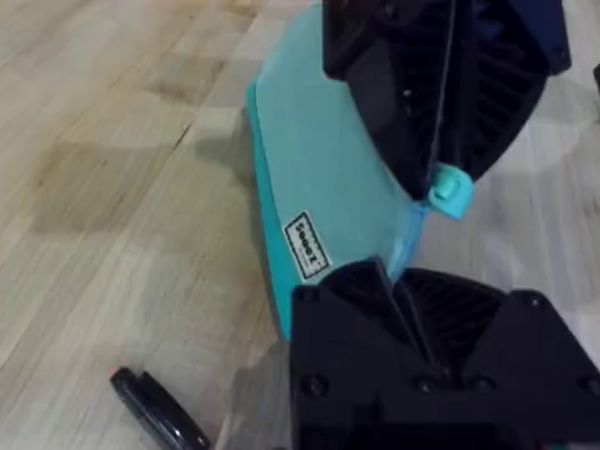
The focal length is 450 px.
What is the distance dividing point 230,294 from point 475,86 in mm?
164

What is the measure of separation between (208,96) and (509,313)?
0.279 m

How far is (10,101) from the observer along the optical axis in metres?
0.302

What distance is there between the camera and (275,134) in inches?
9.05

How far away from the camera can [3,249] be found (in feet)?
0.788

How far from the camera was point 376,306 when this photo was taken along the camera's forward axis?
158 millimetres

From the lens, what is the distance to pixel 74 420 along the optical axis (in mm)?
202

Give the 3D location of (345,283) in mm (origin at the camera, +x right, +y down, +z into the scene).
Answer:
(17, 21, 166)

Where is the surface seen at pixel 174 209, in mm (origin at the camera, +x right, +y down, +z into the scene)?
(-79, -10, 283)

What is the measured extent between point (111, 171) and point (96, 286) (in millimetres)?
83

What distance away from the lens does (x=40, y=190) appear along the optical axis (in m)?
0.267

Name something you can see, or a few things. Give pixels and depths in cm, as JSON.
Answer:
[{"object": "fabric", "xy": [325, 176], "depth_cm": 20.8}]

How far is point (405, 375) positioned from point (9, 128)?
29.1 cm

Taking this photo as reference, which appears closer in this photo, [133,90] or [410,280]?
[410,280]

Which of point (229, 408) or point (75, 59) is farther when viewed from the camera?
point (75, 59)

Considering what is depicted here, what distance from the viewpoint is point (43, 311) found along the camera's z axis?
226mm

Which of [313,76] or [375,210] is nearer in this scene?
[375,210]

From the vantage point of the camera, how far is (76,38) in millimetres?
358
